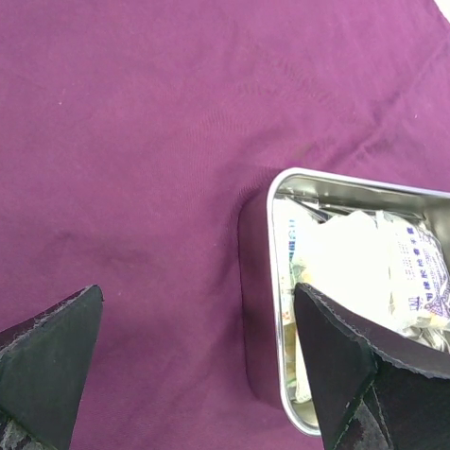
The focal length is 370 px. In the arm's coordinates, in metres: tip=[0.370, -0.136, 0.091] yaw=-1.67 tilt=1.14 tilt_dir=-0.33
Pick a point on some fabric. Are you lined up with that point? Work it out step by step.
Fabric: at (95, 137)
Where the gripper would land if it went straight down: (142, 300)
Error right in the image ≈ -0.035 m
Error up in the image ≈ 0.094 m
Image right, in the arm's axes = (cos(yaw), sin(yaw)) = (cos(-1.67), sin(-1.67)) = (-0.099, -0.995)
Image up, in the arm's axes = (-sin(yaw), cos(yaw)) = (0.995, -0.099)
Move = error right × image right + error up × image up = -0.035 × (-0.099, -0.995) + 0.094 × (0.995, -0.099) = (0.097, 0.026) m
Target = tip + move = (0.370, -0.136) + (0.097, 0.026) = (0.467, -0.110) m
Distance to move = √(0.097² + 0.026²) = 0.100 m
Lined up (within 0.02 m)? 0.100 ≥ 0.02, so no
